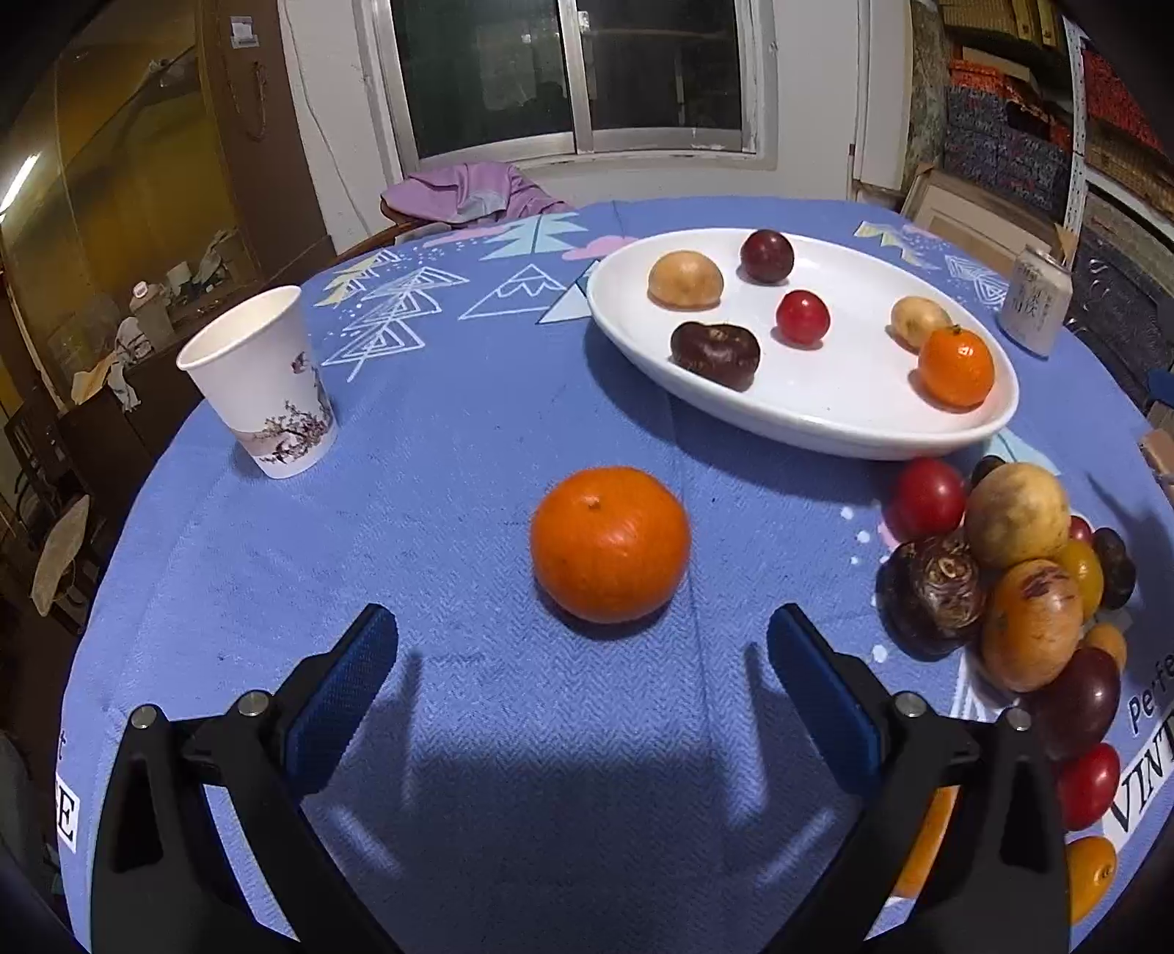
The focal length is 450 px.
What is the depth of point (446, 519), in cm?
17.3
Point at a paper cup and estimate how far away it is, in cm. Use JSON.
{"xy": [261, 382], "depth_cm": 16.4}
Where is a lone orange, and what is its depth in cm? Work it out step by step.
Location: (610, 543)
Opposite edges: (530, 545), (690, 545)
Span in the image = 690 - 530 = 160 px
Actual span ≈ 4.5 cm
Depth = focal length × actual span / span in the image = 450 × 4.5 / 160 = 12.7 cm
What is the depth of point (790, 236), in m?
0.290
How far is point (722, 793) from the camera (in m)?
0.097
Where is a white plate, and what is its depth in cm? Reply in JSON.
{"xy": [843, 434], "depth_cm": 13.3}
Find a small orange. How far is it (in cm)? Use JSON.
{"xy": [956, 366], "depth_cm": 15.8}
